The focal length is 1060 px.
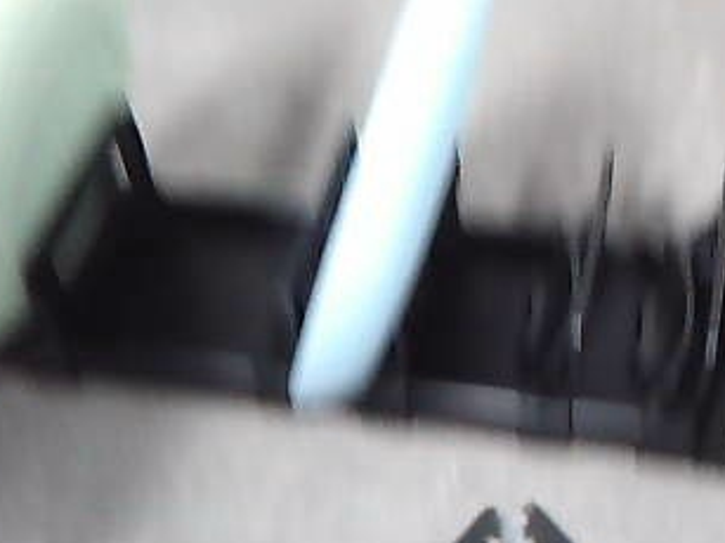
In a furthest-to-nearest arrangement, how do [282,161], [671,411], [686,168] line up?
[282,161], [686,168], [671,411]

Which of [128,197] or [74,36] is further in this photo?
[128,197]

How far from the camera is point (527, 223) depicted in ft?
1.679

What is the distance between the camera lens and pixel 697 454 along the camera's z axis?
0.429m

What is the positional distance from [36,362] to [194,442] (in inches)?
3.39

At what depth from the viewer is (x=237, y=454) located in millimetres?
480

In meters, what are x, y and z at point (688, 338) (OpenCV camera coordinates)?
(0.139, 0.028, 0.442)

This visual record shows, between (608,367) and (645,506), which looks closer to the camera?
(645,506)

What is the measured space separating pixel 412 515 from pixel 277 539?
57mm

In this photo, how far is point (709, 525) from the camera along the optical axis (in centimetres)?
41.7

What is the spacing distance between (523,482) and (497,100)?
24.6 centimetres

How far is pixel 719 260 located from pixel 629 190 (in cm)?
14.1

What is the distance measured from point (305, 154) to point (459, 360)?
17.5cm

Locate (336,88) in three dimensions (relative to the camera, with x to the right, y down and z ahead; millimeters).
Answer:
(-14, -106, 632)

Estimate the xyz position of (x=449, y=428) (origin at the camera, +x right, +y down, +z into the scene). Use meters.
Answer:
(0.038, 0.070, 0.470)

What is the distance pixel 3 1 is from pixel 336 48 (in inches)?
11.05

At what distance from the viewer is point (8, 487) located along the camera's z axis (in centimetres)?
49.0

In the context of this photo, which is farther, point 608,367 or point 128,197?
point 128,197

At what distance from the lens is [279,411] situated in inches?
19.36

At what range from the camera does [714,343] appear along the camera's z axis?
15.08 inches

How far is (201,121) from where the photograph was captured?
63.1 cm

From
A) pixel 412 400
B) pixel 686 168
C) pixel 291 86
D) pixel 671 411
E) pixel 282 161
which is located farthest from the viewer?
pixel 291 86

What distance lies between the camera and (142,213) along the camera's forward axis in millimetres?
558
